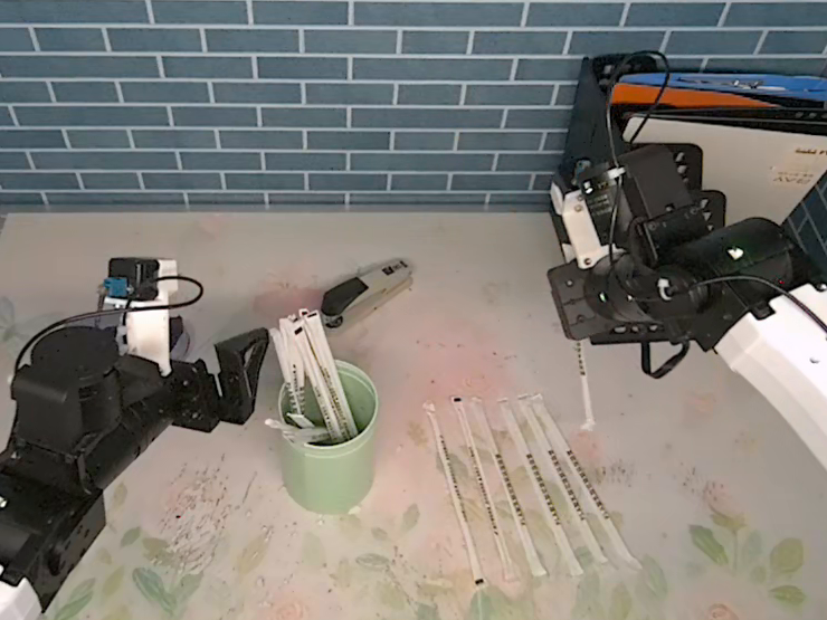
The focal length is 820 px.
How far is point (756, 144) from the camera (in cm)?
92.2
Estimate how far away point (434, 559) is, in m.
0.90
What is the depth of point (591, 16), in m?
1.03
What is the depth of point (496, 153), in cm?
119.7
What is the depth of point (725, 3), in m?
1.02
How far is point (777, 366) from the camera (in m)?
0.49
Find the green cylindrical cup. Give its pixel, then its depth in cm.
(334, 476), 87.4 cm
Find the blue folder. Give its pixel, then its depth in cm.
(777, 91), 97.1 cm
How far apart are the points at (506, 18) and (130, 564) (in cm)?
78.3
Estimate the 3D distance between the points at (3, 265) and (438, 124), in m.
0.65
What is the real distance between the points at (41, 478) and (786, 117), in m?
0.86
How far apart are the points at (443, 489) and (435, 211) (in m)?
0.47
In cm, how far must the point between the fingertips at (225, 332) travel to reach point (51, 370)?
22.3
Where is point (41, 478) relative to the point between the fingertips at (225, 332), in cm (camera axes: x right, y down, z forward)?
-10.0, 9.0, -18.0
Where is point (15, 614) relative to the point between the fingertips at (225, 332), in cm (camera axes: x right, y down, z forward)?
-9.1, 15.6, -24.6
